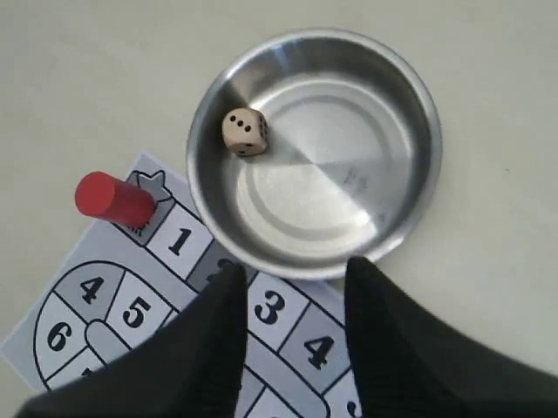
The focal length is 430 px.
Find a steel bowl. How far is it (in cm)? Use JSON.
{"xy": [342, 183], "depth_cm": 33.1}
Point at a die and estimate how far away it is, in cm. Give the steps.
Location: (245, 126)
Edges: (244, 108), (244, 156)
Size in pixels = 156 - 108 = 48 px
True size ≈ 3.8 cm
Distance from the camera = focal length · true size / size in pixels = 430 · 3.8 / 48 = 34.0 cm
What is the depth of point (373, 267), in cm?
10.7
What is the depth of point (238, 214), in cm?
33.8
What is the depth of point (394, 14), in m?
0.354
